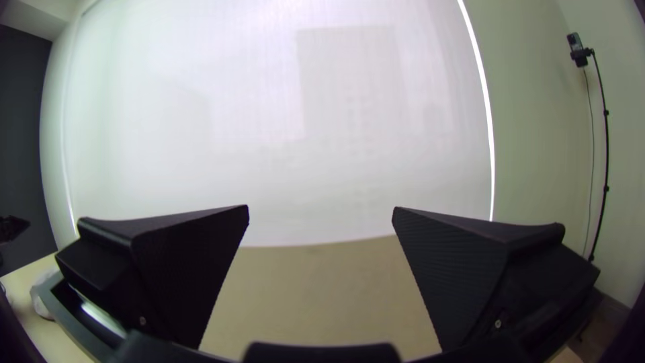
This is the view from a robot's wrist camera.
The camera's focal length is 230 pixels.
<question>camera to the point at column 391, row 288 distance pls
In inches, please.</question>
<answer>13.0 inches.</answer>
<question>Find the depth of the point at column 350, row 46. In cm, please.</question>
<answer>58.7 centimeters.</answer>
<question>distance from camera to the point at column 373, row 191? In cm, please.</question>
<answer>58.9 centimeters.</answer>
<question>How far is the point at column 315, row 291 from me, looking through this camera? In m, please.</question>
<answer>0.355 meters.</answer>
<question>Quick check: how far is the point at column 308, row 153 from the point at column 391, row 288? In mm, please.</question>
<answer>378 millimeters.</answer>
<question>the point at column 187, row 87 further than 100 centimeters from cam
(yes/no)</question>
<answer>No.</answer>
